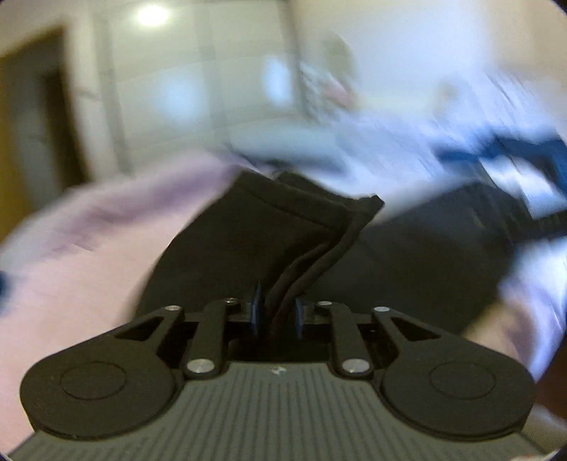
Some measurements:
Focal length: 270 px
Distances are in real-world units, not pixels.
(1) How far from point x=91, y=317 is point x=360, y=9?
Solution: That's roughly 1.99 m.
(2) How far is point x=174, y=55 to point x=97, y=165?
Solution: Roughly 1.03 m.
(3) How far is point x=341, y=355 from point x=429, y=329?
Solution: roughly 0.03 m
(4) Let me know the depth of point x=348, y=43.
Solution: About 1.46 m.
(5) I need to know if point x=91, y=317 is closer than 0.21 m to the camera. Answer yes or no.
Solution: no
(6) Who's closer to the camera, point x=174, y=55 or point x=429, y=329?
Solution: The nearer one is point x=429, y=329.
(7) distance camera point x=360, y=9
Solution: About 1.23 m from the camera.
